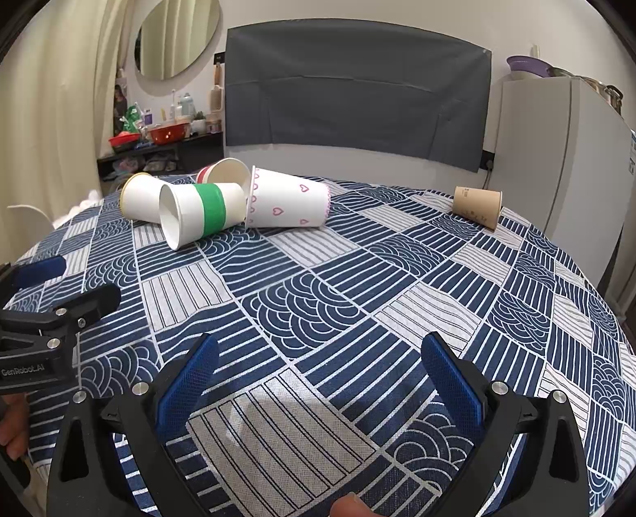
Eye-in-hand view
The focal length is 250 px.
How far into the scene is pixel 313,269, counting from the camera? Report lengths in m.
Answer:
The camera is 0.23 meters from pixel 313,269.
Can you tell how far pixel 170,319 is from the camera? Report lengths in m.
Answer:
Approximately 0.16 meters.
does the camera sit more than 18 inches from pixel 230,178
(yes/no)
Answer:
No.
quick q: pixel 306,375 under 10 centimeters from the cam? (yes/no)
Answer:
No.
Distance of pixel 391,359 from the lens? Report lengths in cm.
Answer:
About 15 centimeters.
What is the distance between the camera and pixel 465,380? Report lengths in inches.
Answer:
Looks like 3 inches.
